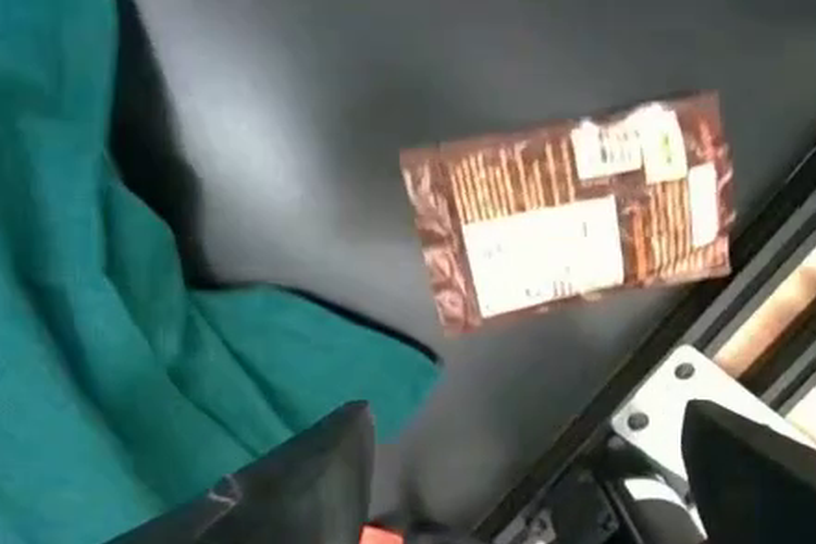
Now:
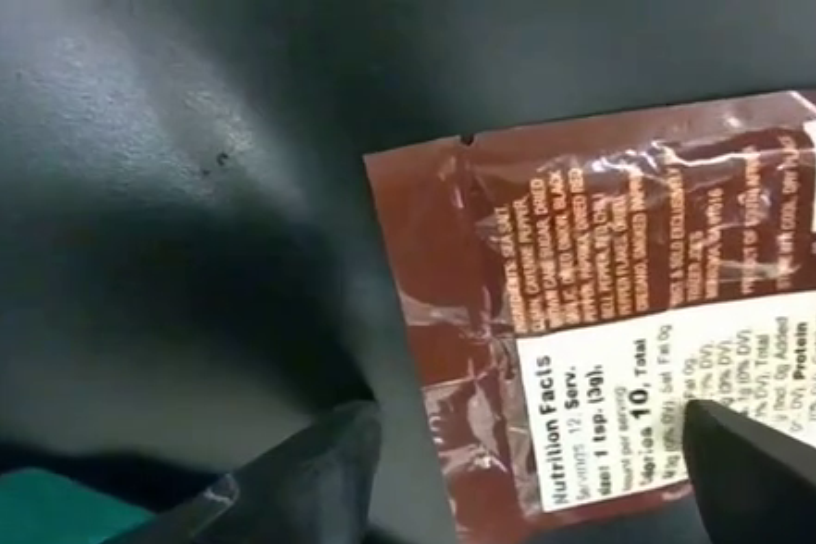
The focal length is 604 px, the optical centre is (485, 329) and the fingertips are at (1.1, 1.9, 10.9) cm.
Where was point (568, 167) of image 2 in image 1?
[477, 154]
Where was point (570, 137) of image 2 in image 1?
[477, 142]
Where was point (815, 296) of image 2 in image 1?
[583, 204]
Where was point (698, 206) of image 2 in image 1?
[529, 167]
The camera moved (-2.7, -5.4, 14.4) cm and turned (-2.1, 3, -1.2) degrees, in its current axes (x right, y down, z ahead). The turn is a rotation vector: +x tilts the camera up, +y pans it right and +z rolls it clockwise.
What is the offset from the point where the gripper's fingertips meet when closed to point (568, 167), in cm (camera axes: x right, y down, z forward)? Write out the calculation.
Match in image 1: (477, 154)
Lens distortion: small
Corrected for the turn = (477, 154) rotated by (2.1, -3, 1.2) degrees = (449, 129)
Shift in x = 449 − 568 = -119 px
Pixels from centre = 449 − 485 = -36 px
Depth = (focal length × move right − pixels from centre × move ahead) / shift = (604 × (-2.7) − (-36) × 14.4) / (-119) = (-1630.8 − (-518.4)) / (-119) = -1112.4 / (-119) = 9.3 cm
Right of the camera = (x − centre x) × depth / focal length = (568 − 485) × 9.3 / 604 = 1.3 cm
Down from the camera = (y − centre y) × depth / focal length = (167 − 329) × 9.3 / 604 = -2.5 cm
Offset = (right, down, depth) − fingertips = (1.3, -2.5, 9.3) − (1.1, 1.9, 10.9) = (0.2, -4.4, -1.6) cm
If I closed now, would that point be between the fingertips? no
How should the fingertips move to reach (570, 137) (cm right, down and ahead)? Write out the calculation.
Match in image 1: (477, 142)
Lens distortion: small
Corrected for the turn = (477, 142) rotated by (2.1, -3, 1.2) degrees = (449, 117)
Shift in x = 449 − 570 = -121 px
Pixels from centre = 449 − 485 = -36 px
Depth = (focal length × move right − pixels from centre × move ahead) / shift = (604 × (-2.7) − (-36) × 14.4) / (-121) = (-1630.8 − (-518.4)) / (-121) = -1112.4 / (-121) = 9.2 cm
Right of the camera = (x − centre x) × depth / focal length = (570 − 485) × 9.2 / 604 = 1.3 cm
Down from the camera = (y − centre y) × depth / focal length = (137 − 329) × 9.2 / 604 = -2.9 cm
Offset = (right, down, depth) − fingertips = (1.3, -2.9, 9.2) − (1.1, 1.9, 10.9) = (0.2, -4.8, -1.7) cm
If I closed now, would that point be between the fingertips? no
